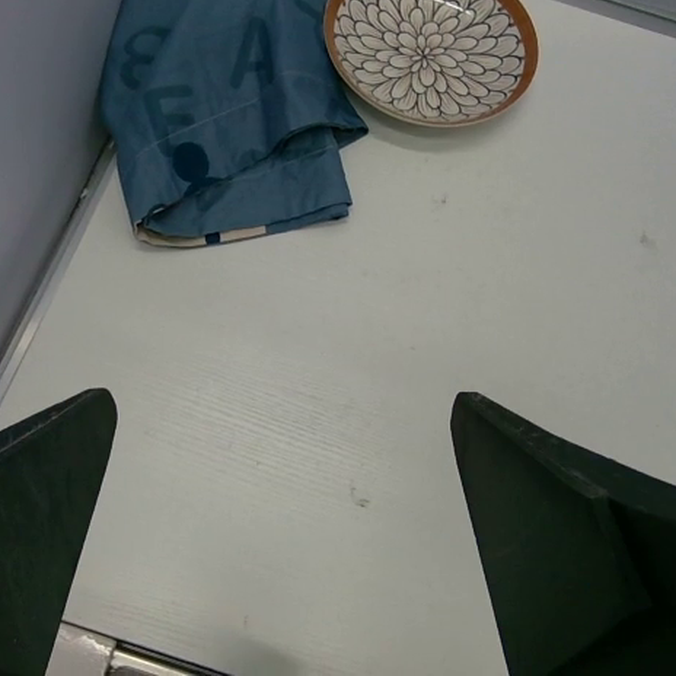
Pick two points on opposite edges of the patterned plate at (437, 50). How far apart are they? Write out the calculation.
Physical size ~ 19.9 cm
Edges: (329, 51), (536, 51)
Apparent size = 536 - 329 = 207 px
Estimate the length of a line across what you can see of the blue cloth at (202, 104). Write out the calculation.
Physical size ~ 20.5 cm
Edges: (106, 122), (338, 80)
Apparent size = sqrt((338 - 106)**2 + (122 - 80)**2) = 236 px
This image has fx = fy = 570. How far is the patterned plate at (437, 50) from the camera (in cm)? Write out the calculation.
Distance = focal length * physical size / apparent size = 570 * 19.9 / 207 = 54.8 cm
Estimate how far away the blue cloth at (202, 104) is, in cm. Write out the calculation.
Distance = focal length * physical size / apparent size = 570 * 20.5 / 236 = 49.5 cm
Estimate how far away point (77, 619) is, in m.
0.392
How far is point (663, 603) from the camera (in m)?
0.063
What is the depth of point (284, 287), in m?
0.475
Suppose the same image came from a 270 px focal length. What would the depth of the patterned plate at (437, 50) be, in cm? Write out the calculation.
Distance = focal length * physical size / apparent size = 270 * 19.9 / 207 = 26.0 cm
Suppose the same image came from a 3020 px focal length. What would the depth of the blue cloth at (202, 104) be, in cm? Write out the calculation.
Distance = focal length * physical size / apparent size = 3020 * 20.5 / 236 = 262.3 cm
